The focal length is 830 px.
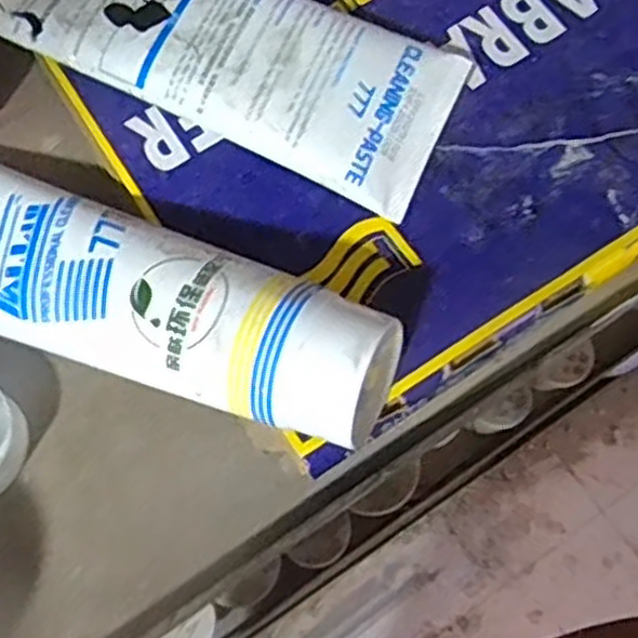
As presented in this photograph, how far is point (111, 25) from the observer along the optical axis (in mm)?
318

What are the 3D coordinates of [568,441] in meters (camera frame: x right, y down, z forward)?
(0.457, 0.224, 1.555)

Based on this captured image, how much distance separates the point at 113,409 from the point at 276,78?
0.466ft

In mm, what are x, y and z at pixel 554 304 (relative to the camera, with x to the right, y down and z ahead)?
(89, -6, 319)

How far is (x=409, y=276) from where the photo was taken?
318 mm

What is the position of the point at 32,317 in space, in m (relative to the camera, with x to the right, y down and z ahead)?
(-0.103, -0.001, 0.296)

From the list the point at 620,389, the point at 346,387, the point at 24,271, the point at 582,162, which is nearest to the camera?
the point at 346,387

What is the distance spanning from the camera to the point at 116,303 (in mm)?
283

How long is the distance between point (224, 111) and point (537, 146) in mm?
125

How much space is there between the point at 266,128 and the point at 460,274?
0.093 m

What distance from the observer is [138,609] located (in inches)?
11.78

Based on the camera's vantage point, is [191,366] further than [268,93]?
No

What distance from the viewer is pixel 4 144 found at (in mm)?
356

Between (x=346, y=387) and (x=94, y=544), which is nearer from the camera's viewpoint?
(x=346, y=387)

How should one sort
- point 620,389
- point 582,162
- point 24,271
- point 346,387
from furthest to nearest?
point 620,389
point 582,162
point 24,271
point 346,387

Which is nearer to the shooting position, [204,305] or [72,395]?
[204,305]

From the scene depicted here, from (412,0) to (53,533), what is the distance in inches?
10.30

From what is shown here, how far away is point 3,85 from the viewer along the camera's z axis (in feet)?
1.159

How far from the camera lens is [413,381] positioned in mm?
305

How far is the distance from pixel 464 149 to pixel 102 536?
204 mm

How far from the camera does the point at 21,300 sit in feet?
0.975

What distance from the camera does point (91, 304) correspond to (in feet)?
0.942

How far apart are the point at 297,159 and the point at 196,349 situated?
9.3 centimetres
